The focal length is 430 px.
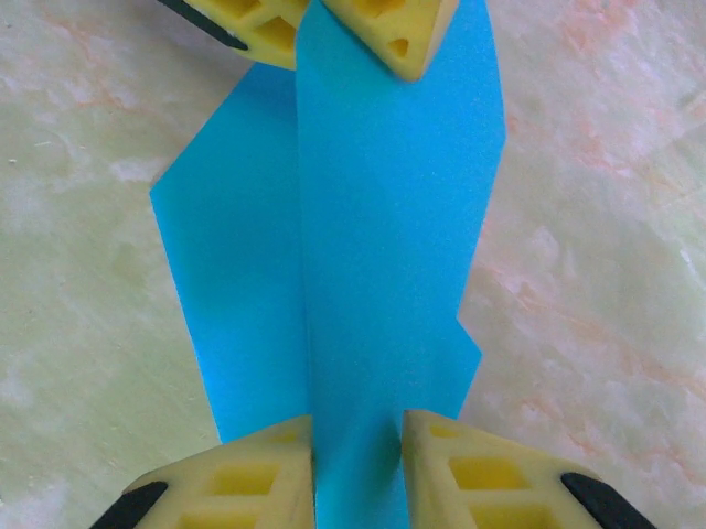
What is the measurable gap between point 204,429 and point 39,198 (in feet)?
0.235

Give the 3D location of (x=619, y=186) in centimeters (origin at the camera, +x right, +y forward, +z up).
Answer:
(12.5, 20.1, 3.7)

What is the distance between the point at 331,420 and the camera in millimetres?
88

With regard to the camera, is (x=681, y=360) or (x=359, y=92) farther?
(x=681, y=360)

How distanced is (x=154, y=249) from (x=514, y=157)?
0.472 feet

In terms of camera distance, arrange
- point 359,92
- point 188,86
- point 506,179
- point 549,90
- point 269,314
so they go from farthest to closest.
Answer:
point 549,90 → point 506,179 → point 188,86 → point 269,314 → point 359,92

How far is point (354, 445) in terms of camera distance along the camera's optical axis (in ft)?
0.298

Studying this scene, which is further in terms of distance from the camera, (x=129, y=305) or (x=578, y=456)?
(x=578, y=456)

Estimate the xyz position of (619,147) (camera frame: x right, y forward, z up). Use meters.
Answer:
(0.132, 0.213, 0.059)

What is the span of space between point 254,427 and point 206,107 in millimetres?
97

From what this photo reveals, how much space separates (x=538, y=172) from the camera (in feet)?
0.600

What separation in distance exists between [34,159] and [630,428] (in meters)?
0.206

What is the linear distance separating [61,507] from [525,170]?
18.6 centimetres

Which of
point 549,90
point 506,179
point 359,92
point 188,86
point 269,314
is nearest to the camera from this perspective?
point 359,92

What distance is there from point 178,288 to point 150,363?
0.020 m

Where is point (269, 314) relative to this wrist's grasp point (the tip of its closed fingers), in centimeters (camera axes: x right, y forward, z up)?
(-2.4, 2.0, 2.4)

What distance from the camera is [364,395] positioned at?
0.095m

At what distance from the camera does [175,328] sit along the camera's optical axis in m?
0.109

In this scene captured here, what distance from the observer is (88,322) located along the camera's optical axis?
103 millimetres

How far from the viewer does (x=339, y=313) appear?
0.092 m

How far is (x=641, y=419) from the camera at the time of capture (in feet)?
0.513

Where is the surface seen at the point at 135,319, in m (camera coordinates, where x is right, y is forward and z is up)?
(-0.055, 0.106, -0.013)

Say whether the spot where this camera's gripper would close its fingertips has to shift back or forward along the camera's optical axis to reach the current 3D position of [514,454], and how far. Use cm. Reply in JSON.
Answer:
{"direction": "back", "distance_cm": 2.3}

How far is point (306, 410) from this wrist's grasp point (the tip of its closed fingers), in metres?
0.020

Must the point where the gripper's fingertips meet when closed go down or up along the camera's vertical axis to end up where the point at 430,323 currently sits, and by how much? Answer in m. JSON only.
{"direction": "up", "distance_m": 0.020}

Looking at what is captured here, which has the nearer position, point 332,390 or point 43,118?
point 332,390

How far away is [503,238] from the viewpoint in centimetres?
16.2
